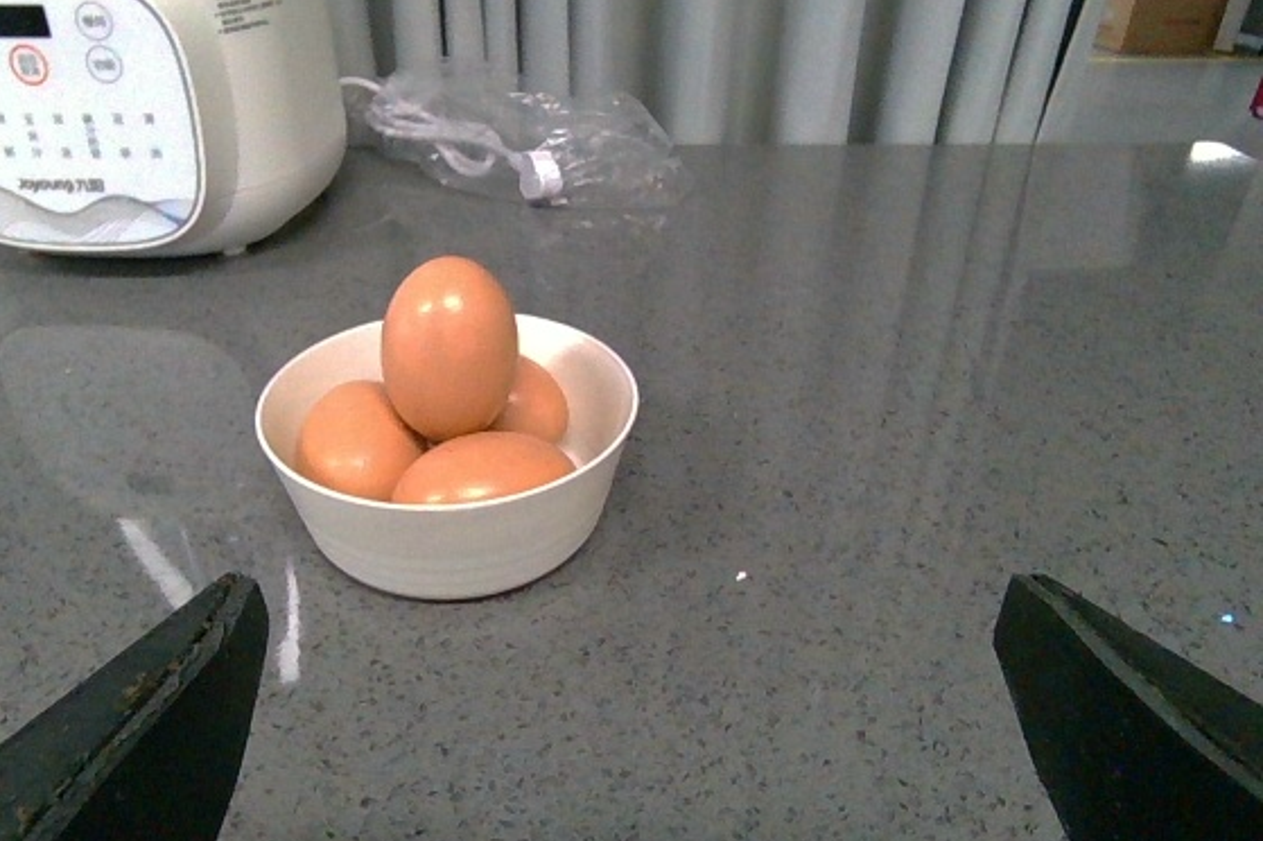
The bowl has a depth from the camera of 26 centimetres.
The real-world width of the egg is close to 4 centimetres.
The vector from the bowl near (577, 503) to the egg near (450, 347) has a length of 6 centimetres.
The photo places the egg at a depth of 26 centimetres.
